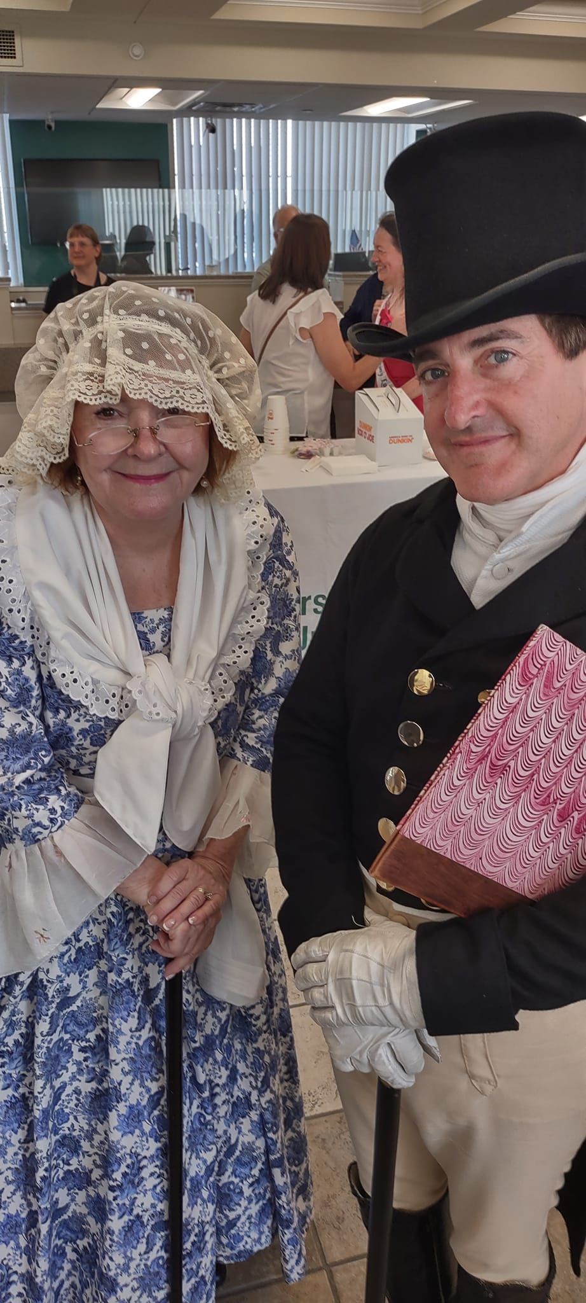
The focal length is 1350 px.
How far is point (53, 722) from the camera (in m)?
2.496
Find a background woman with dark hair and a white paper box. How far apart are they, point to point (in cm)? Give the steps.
Background woman with dark hair: pixel (300, 330), depth ~ 487.8 cm
White paper box: pixel (388, 427), depth ~ 419.7 cm
Offset in the image plane ~ 54.1 cm
Depth offset = 487.8 - 419.7 = 68.1 cm
Distance = sqrt(offset in the image plane**2 + depth offset**2) = sqrt(54.1**2 + 68.1**2) = 87.0 cm
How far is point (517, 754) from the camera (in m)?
2.014
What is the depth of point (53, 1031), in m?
2.540
